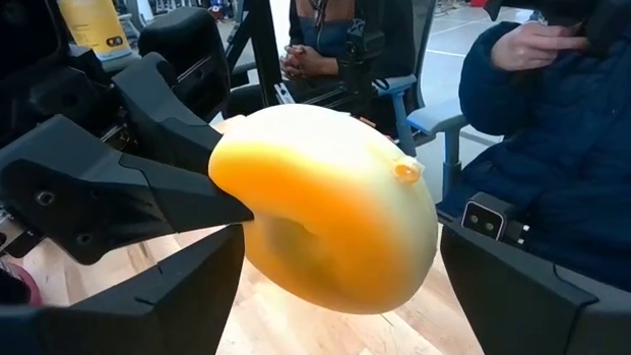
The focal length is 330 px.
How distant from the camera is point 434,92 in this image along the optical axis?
2.72 m

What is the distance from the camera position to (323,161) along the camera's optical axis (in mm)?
91

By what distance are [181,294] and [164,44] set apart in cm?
13.3

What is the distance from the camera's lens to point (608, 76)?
39.5cm

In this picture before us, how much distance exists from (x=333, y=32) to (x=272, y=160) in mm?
1155

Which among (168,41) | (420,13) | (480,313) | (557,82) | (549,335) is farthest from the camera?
(420,13)

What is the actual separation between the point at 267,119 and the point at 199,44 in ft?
0.35

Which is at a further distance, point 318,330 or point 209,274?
point 318,330

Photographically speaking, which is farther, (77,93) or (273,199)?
(77,93)

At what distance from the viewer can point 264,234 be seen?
4.45 inches

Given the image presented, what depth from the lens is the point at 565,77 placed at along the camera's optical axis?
426 millimetres

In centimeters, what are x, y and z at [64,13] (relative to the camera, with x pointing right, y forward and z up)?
(-54.8, 71.0, 35.7)

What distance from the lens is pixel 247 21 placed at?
21.18 inches

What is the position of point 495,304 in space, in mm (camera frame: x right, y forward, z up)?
(44, 80, -31)

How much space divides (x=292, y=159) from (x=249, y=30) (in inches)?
20.59

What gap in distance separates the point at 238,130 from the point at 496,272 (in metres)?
0.08

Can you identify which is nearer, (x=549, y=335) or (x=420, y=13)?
(x=549, y=335)

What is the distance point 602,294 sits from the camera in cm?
6.1

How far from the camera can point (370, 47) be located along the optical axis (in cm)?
72.4

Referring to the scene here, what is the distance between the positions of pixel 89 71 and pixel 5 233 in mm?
71

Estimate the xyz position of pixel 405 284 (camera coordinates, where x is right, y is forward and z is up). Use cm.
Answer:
(2.8, 10.1, -3.3)

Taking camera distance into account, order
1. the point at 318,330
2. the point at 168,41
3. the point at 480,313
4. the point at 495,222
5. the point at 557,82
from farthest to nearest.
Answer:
the point at 557,82 → the point at 495,222 → the point at 318,330 → the point at 168,41 → the point at 480,313

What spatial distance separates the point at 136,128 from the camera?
0.457 ft
